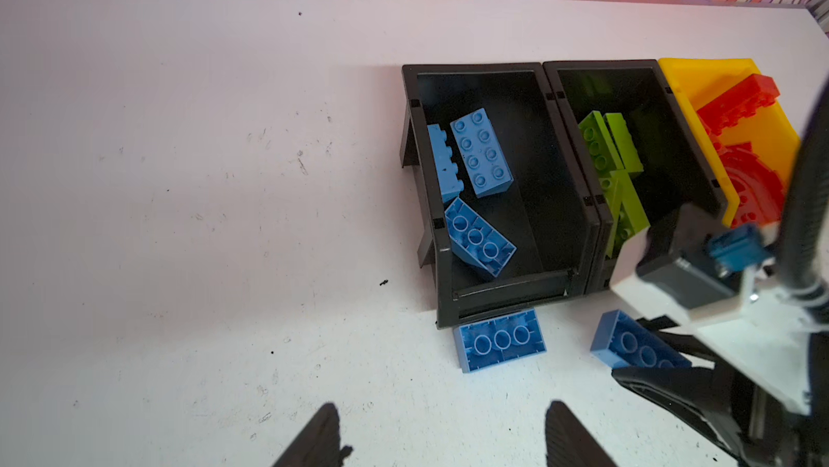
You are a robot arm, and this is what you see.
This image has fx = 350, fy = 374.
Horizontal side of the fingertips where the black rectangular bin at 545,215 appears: right
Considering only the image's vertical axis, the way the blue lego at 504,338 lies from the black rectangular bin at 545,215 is down.
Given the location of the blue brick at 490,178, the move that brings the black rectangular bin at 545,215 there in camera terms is 4.7 cm to the left, 2.9 cm up and 0.4 cm back.
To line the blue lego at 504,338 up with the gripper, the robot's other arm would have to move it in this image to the left.
